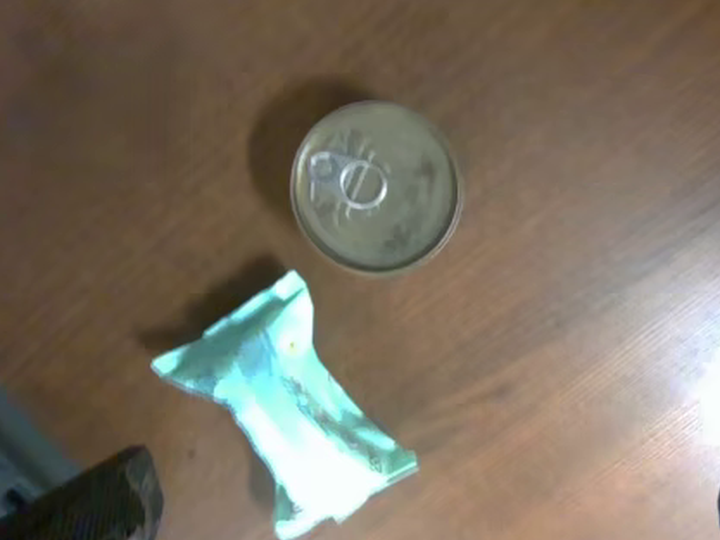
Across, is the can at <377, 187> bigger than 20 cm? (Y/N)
N

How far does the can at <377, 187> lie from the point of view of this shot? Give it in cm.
Along the camera's viewing axis, the can at <377, 187> is 25.4 cm out.

